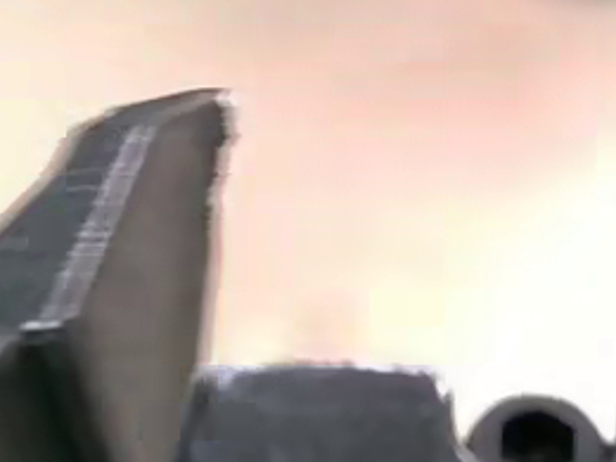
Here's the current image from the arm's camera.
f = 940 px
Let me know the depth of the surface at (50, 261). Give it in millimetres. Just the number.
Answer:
72
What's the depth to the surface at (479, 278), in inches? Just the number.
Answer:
6.1
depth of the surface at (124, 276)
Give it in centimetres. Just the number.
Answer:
7.4
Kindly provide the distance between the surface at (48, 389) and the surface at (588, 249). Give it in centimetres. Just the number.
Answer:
11.1
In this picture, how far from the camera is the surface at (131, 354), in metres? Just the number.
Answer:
0.075
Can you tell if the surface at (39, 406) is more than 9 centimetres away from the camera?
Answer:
no
